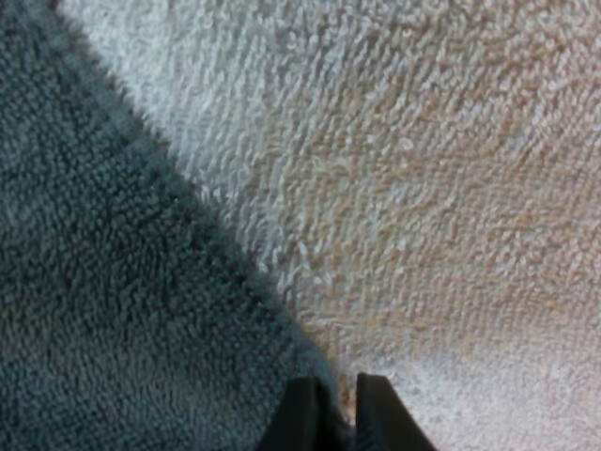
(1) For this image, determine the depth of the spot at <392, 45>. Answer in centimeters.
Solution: Approximately 12.5 cm.
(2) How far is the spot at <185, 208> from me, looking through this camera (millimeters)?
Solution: Looks like 130 mm.
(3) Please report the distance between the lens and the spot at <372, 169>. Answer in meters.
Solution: Its depth is about 0.135 m.
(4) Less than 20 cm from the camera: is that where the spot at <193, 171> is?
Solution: Yep.
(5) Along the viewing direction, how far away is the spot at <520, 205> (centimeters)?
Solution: The camera is 14.4 cm from the spot at <520, 205>.
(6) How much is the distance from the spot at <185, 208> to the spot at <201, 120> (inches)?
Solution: Just about 0.8 in.
